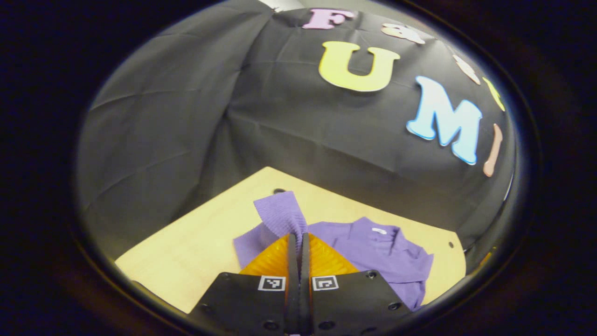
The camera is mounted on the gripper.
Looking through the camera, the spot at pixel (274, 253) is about 3.9 in away.
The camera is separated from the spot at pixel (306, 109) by 24.0 in.
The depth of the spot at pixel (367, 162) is 21.7 in.
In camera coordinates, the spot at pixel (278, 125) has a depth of 27.2 in.
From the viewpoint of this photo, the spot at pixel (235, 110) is 30.8 in away.
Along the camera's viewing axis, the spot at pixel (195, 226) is 11.2 in out.
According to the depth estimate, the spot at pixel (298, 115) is 24.9 in from the camera.
